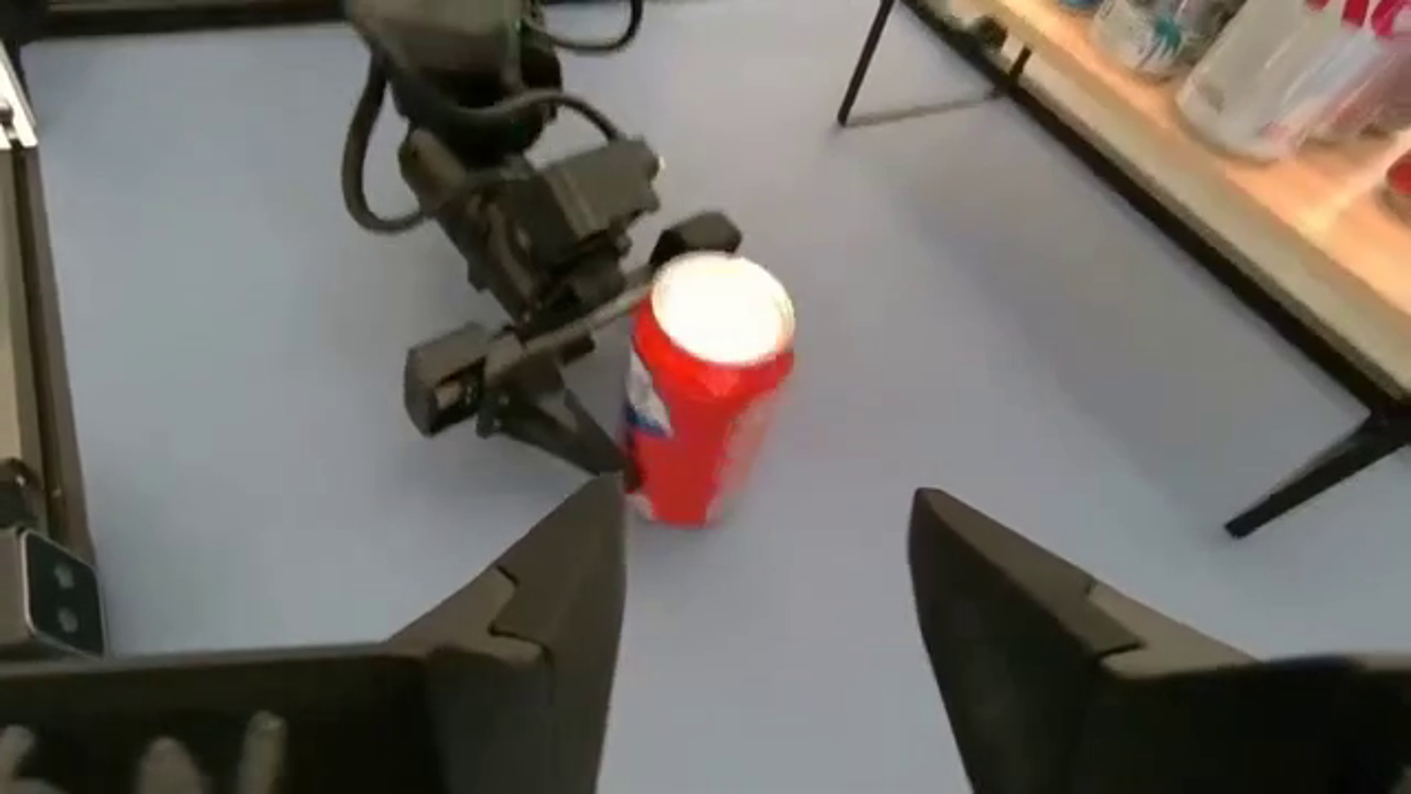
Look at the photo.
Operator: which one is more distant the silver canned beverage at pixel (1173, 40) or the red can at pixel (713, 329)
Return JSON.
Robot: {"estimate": "silver canned beverage"}
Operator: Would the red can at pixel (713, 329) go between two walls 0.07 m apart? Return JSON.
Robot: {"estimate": true}
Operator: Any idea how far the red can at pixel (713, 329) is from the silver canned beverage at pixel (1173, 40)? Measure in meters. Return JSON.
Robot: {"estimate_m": 0.336}
